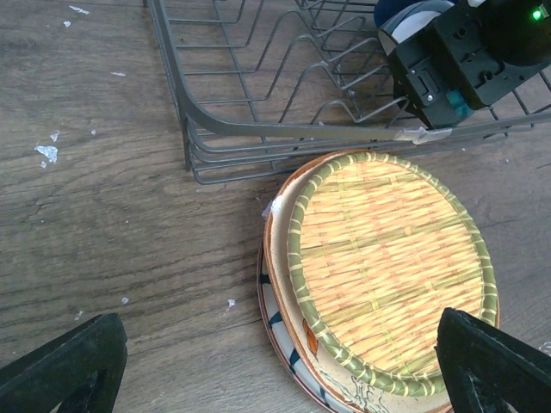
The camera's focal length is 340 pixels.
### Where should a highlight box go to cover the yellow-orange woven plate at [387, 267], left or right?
Right.

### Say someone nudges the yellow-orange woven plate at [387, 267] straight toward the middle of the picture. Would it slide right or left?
Left.

